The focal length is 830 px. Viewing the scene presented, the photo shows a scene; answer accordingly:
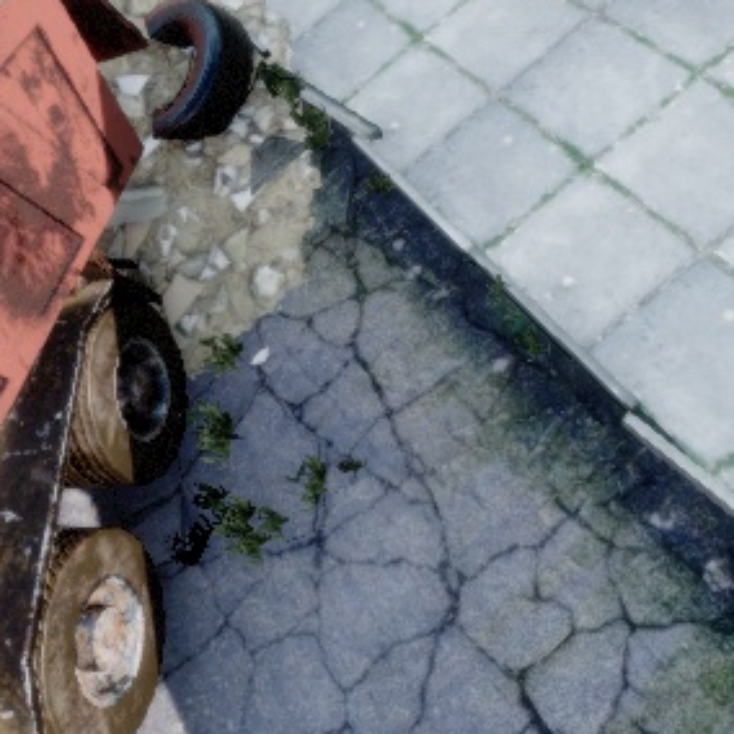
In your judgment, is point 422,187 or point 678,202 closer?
point 678,202

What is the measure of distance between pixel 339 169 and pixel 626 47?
7.70 feet

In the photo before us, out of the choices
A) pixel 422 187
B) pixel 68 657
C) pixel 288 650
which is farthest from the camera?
pixel 422 187

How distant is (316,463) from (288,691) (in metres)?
1.35

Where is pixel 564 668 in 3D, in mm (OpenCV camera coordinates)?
(1015, 1558, 4970)

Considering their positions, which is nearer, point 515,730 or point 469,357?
point 515,730

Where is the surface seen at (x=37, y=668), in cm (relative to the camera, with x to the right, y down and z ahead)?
(-179, 158, 456)

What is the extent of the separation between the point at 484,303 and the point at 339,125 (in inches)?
84.4

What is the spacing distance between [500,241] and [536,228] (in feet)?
0.86

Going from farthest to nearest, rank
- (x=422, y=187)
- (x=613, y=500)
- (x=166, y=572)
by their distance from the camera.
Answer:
(x=422, y=187) → (x=166, y=572) → (x=613, y=500)

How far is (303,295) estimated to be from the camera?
20.9 ft

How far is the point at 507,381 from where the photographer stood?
5.64m

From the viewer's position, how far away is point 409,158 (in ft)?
21.4

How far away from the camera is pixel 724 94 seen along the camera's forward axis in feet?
19.2

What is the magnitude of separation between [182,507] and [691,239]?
3.90m

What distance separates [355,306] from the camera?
6.21 meters

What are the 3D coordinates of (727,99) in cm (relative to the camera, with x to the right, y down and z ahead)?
(244, -187, 583)

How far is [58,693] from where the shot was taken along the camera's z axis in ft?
15.3

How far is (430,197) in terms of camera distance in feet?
20.7

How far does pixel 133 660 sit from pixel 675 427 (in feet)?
11.8

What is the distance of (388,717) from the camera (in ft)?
17.1

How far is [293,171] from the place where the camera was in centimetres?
678

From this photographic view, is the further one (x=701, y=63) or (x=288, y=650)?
(x=701, y=63)
